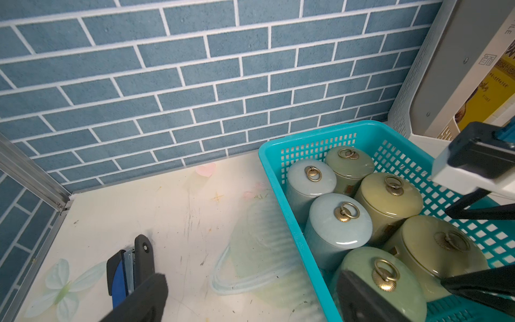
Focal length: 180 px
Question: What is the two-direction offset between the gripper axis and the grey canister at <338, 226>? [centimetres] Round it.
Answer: The alignment correction needed for the grey canister at <338, 226> in the gripper's own frame is 11 centimetres right and 7 centimetres down.

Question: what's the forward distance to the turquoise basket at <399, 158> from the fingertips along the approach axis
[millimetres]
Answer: The along-axis distance from the fingertips to the turquoise basket at <399, 158> works out to 229 millimetres.

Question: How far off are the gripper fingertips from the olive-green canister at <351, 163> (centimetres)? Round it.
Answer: The olive-green canister at <351, 163> is located 28 centimetres from the end effector's fingertips.

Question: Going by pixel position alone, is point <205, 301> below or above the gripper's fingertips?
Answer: In the image, point <205, 301> is below the gripper's fingertips.

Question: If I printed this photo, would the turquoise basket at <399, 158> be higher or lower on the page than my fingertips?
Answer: The turquoise basket at <399, 158> is higher in the photo.

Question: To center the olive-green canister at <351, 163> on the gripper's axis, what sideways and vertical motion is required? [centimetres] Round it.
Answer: The alignment correction needed for the olive-green canister at <351, 163> in gripper coordinates is 17 centimetres right and 4 centimetres down.

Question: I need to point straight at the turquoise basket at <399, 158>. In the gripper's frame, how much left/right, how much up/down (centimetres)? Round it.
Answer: In the end effector's frame, pointing the fingers straight at the turquoise basket at <399, 158> calls for a shift of 26 centimetres right and 3 centimetres down.

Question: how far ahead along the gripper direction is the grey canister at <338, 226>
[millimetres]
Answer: In the gripper's forward direction, the gap from the tips to the grey canister at <338, 226> measures 115 millimetres.

